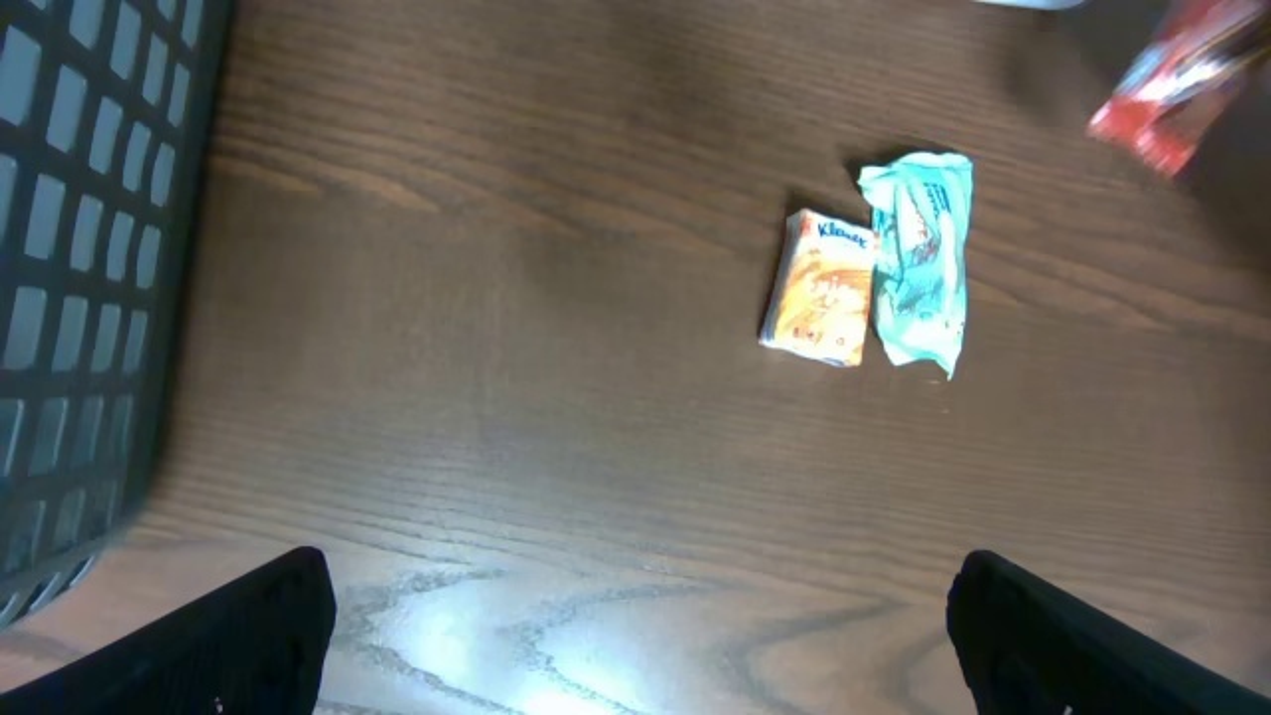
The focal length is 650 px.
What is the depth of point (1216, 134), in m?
0.41
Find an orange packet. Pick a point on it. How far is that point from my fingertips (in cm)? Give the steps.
Where the fingertips would meet: at (634, 586), depth ≈ 9.5 cm
Orange packet: at (819, 308), depth ≈ 33.3 cm
Ahead = object depth - fingertip depth = 33.3 - 9.5 = 23.8 cm
Right of the fingertips ≈ 9.3 cm
Down from the fingertips ≈ -5.9 cm
Total distance = √(ahead² + right² + down²) = √(23.8² + 9.3² + (-5.9)²) = 26.2 cm
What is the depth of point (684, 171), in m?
0.36
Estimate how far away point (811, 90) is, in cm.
37.4
